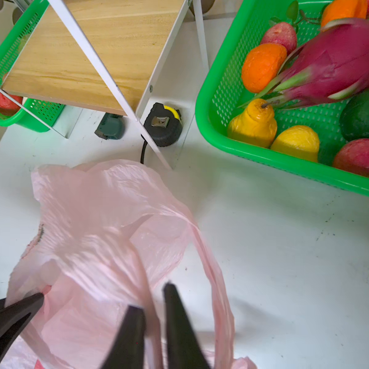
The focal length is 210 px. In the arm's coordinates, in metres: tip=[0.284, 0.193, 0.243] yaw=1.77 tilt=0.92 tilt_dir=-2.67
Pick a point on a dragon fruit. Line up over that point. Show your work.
Dragon fruit: at (342, 66)
Going straight down, the gripper lands at: (207, 281)
Gap right in the picture ≈ 0.192 m
Gap up in the picture ≈ 0.224 m
Picture right, in the arm's axes = (cos(yaw), sin(yaw)) = (cos(1.77), sin(1.77)) = (-0.198, 0.980)
Picture up, in the arm's axes = (-sin(yaw), cos(yaw)) = (-0.980, -0.198)
Move = gap right * picture right + gap up * picture up = 0.192 * (-0.198, 0.980) + 0.224 * (-0.980, -0.198) = (-0.258, 0.144) m
New position = tip + move = (0.284, 0.193) + (-0.258, 0.144) = (0.026, 0.337) m
Length of the move = sqrt((-0.258)^2 + 0.144^2) = 0.295 m
Lined up to begin with (within 0.02 m)? 0.295 >= 0.02, so no
